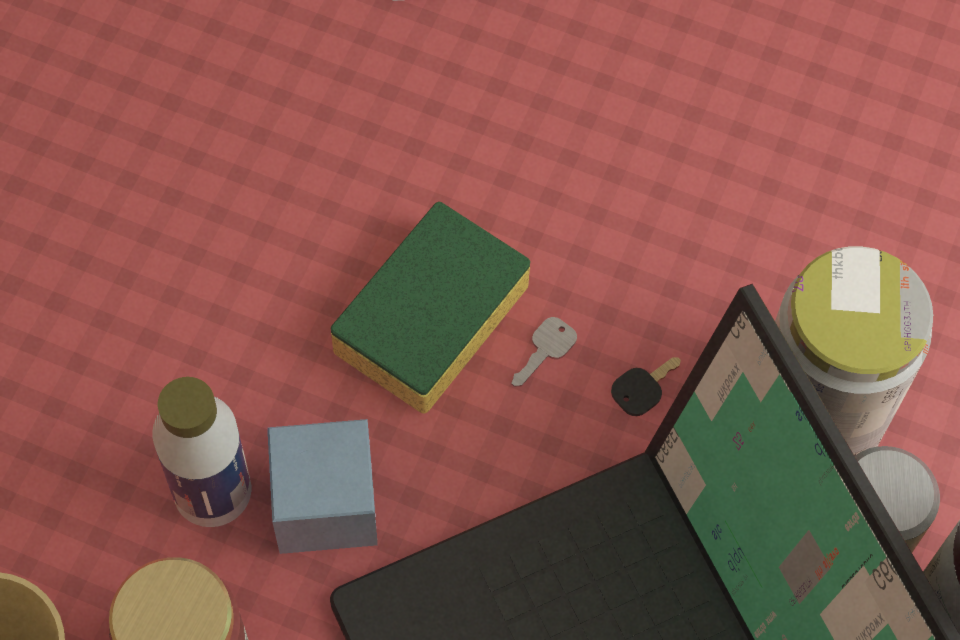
true distance the key at <547, 346> to point <650, 18>:
0.25 meters
more distant: the key at <547, 346> or the jar at <858, 336>:
the key
camera-to-sponge at <430, 306> distance:
1.16 meters
Euclidean the bottle at <201, 453>–the jar at <858, 336>:
0.36 meters
the bottle at <201, 453> camera range:
1.05 meters
less depth (point <266, 54> vs point <709, 452>):
point <709, 452>
point <650, 18>/point <551, 543> farther from lens:
point <650, 18>
Euclidean distance point <554, 507> to the sponge at <430, 306>:
0.14 meters
